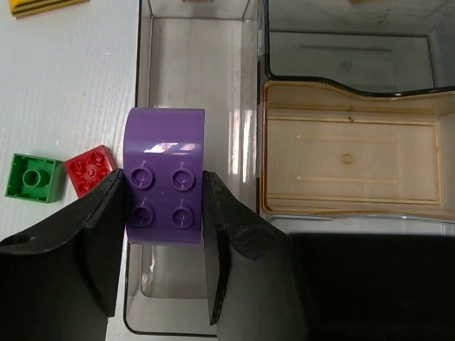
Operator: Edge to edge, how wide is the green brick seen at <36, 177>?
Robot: Around 3.8cm.
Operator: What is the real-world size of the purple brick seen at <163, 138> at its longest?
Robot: Around 5.6cm.
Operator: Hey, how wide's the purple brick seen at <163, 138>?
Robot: Around 3.0cm.
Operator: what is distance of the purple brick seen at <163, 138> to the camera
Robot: Around 13.3cm.
